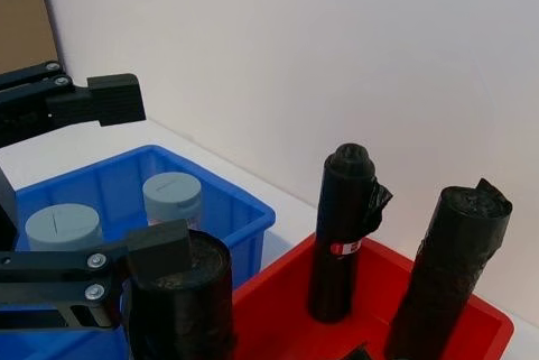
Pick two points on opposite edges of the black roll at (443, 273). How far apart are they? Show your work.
Real size ≈ 4.3 cm
Endpoints: (414, 262), (474, 286)
Size in the image = √((474 - 414)² + (286 - 262)²) = 65 px
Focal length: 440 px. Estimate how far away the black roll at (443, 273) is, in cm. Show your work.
Depth = focal length · real size / size in the image = 440 · 4.3 / 65 = 29.1 cm
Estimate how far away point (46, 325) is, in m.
0.125
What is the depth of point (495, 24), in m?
0.334
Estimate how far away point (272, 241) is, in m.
0.485
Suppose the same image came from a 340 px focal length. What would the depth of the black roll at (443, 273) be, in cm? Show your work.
Depth = focal length · real size / size in the image = 340 · 4.3 / 65 = 22.5 cm
